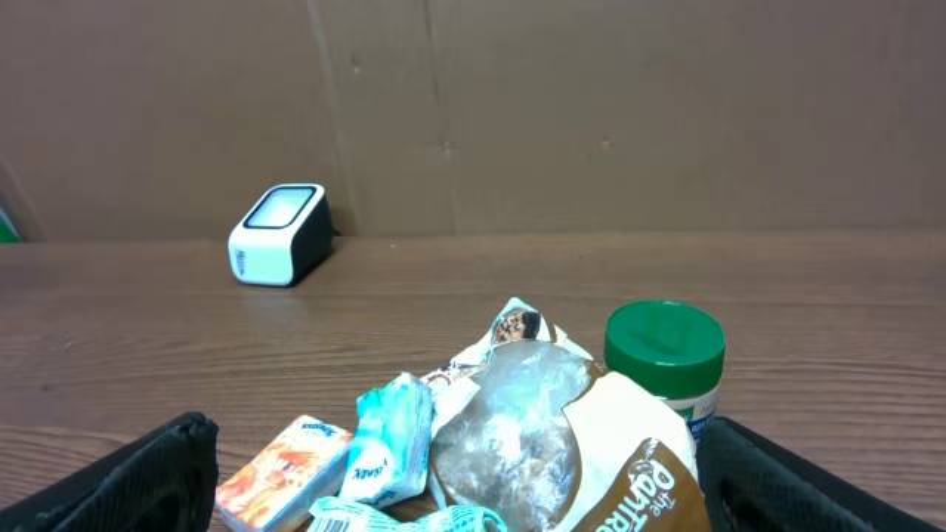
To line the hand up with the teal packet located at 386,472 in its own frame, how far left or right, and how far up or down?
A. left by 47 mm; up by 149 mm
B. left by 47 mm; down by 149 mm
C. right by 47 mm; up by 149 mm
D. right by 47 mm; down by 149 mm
B.

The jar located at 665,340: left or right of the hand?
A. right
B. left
A.

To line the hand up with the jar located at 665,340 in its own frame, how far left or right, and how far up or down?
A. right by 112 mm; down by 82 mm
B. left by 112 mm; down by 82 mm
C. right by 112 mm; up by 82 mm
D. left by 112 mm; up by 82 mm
A.

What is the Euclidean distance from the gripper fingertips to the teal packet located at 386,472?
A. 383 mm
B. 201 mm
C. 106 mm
B.

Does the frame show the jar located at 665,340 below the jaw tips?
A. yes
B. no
B.

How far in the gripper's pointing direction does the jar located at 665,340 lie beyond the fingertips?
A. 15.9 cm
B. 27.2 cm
A.

